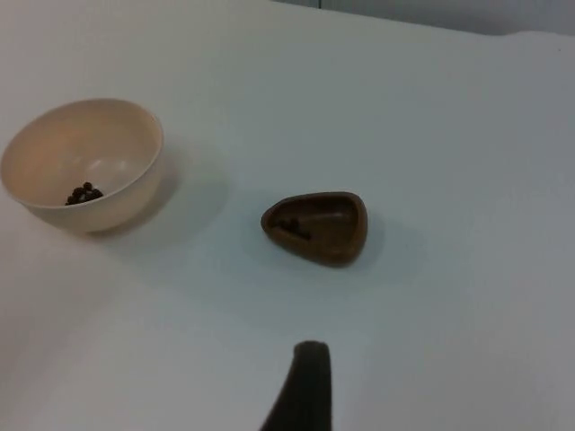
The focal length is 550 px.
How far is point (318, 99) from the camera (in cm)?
63.1
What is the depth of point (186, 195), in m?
0.545
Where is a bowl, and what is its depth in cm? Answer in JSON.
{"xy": [89, 135], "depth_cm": 55.8}
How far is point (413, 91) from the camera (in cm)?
63.0
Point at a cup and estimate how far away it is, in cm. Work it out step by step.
Pixel: (319, 227)
Opposite edges: (263, 229), (367, 229)
Apparent size = 367 - 263 = 104 px
Real size: about 9.1 cm
Distance from the camera = focal length * real size / apparent size = 550 * 9.1 / 104 = 48.1 cm
